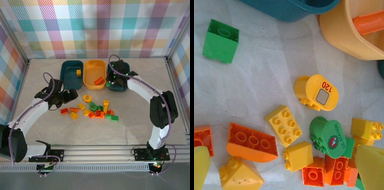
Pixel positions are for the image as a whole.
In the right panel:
Prompt: Do I correct left or right to get aligned with the small yellow block at 298,156?
Response: Right

Prompt: Does the hand have to go higher or lower in its camera image to point at the small yellow block at 298,156?
Response: Down

Prompt: Forward gap along the tool axis between gripper tips and the red-orange sloped brick at 251,143?
Response: Around 7.8 cm

Prompt: Can you confirm the red-orange sloped brick at 251,143 lies to the right of the end effector?
Response: No

Prompt: The yellow six-stud brick at 284,125 — how far ahead of the fingertips along the approach axis?
Response: Around 10.0 cm

Prompt: Is the sticker at 333,142 sitting left or right of the fingertips?
Response: Right

Prompt: Sideways adjustment for the yellow six-stud brick at 284,125?
Response: Right 0.4 cm

